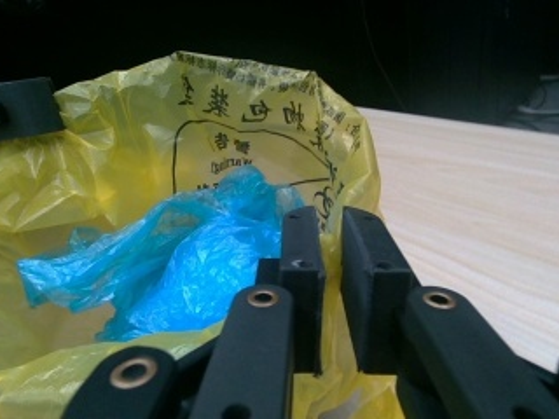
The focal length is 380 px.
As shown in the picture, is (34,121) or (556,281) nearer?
(34,121)

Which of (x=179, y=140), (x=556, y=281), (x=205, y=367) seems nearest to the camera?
(x=205, y=367)

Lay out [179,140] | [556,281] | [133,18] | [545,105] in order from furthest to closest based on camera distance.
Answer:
[545,105] → [133,18] → [556,281] → [179,140]

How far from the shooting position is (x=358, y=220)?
0.324 feet

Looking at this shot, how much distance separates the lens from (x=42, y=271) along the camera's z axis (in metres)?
0.175

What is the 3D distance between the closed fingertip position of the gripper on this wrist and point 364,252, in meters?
0.030

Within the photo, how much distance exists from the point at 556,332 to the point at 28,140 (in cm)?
32.8

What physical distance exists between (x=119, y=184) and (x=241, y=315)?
0.540 feet

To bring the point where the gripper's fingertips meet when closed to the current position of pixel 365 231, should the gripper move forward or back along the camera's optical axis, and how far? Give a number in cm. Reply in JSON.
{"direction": "back", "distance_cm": 2.0}

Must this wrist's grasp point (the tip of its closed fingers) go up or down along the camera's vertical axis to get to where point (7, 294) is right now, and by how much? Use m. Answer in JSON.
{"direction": "down", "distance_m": 0.033}

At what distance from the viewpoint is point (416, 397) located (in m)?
0.070

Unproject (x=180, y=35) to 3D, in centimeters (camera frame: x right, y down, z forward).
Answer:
(-26.6, -47.0, 102.9)

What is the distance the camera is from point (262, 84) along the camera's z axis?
18.4cm

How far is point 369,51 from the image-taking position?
129.4 cm

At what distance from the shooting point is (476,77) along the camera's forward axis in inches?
54.14

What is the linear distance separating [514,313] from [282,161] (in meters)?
0.202

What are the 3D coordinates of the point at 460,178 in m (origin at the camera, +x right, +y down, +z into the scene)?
(0.193, -0.033, 0.400)

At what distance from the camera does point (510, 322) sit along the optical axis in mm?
256

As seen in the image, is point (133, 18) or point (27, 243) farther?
point (133, 18)

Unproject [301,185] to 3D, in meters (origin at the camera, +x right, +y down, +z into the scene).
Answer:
(0.011, -0.012, 0.190)

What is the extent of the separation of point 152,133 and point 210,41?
3.201 feet

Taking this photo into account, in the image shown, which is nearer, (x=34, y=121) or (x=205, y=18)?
(x=34, y=121)

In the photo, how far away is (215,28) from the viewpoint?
1.065 metres

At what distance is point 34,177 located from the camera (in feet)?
0.611

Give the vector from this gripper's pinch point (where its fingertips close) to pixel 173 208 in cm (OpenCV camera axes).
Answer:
(-6.5, -0.7, 7.9)

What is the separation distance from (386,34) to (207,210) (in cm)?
129.9

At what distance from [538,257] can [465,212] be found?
78 millimetres
